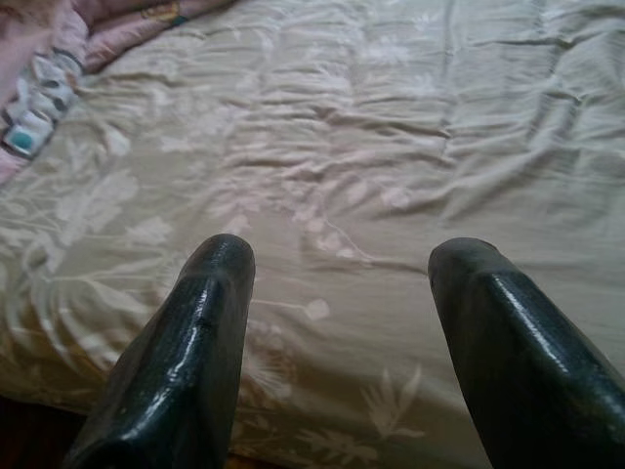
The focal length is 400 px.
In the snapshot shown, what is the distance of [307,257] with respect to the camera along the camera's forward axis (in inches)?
15.23

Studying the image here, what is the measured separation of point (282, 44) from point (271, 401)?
0.558 metres

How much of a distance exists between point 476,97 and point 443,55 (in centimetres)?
11.0

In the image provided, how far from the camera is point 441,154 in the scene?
44.2cm

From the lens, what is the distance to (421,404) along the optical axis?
0.307m

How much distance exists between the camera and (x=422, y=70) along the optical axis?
54.9 centimetres

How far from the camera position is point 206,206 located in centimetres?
45.1

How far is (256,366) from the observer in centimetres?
34.4

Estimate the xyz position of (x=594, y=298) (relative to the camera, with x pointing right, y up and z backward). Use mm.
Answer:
(232, -52, -317)

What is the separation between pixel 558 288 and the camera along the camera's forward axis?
0.327 m

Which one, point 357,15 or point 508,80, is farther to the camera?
point 357,15

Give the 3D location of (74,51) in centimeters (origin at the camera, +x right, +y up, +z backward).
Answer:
(-39.9, 31.0, -65.9)

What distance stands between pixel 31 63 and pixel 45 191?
10.52 inches

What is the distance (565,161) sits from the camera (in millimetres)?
408

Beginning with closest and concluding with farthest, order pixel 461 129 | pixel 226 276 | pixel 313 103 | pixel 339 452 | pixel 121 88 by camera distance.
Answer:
pixel 226 276 < pixel 339 452 < pixel 461 129 < pixel 313 103 < pixel 121 88

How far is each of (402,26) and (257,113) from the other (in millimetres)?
292

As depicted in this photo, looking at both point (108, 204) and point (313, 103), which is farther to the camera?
point (313, 103)

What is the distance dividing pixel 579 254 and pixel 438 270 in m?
0.320

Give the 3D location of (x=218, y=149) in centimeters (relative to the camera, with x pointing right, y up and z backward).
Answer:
(-12.1, 11.2, -51.0)

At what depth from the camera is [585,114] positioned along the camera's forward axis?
44.7 cm

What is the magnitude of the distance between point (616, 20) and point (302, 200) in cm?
52.5

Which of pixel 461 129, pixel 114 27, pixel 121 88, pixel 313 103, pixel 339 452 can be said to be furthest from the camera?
pixel 114 27

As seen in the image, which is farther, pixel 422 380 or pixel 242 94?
pixel 242 94
